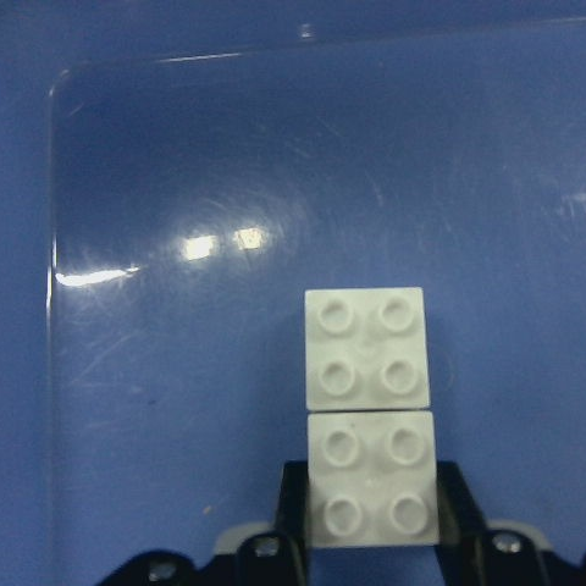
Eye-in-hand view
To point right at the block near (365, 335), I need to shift 0.2 cm to the left and 4.9 cm up.
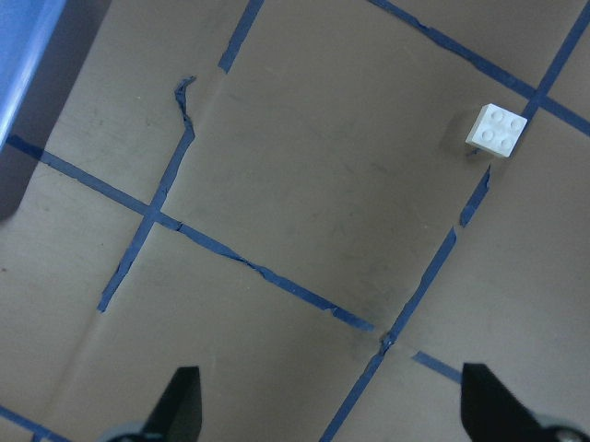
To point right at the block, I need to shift 14.2 cm to the right and 11.4 cm up.
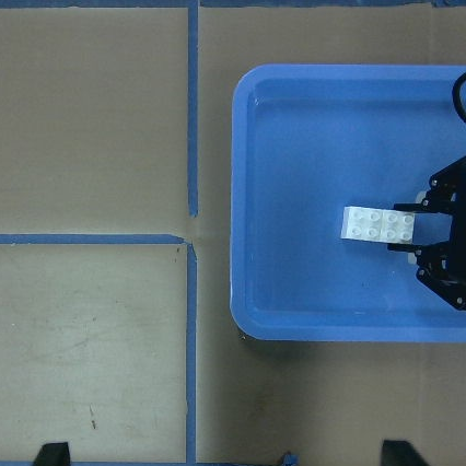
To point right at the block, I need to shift 17.1 cm to the right and 6.0 cm up.
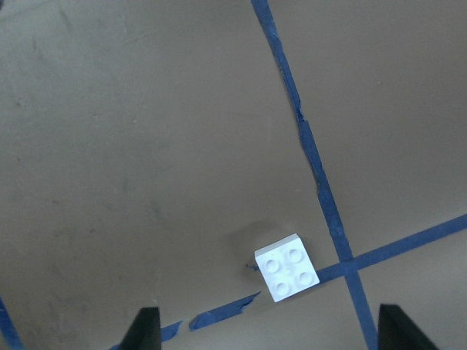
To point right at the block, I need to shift 1.5 cm to the right and 0.3 cm up.
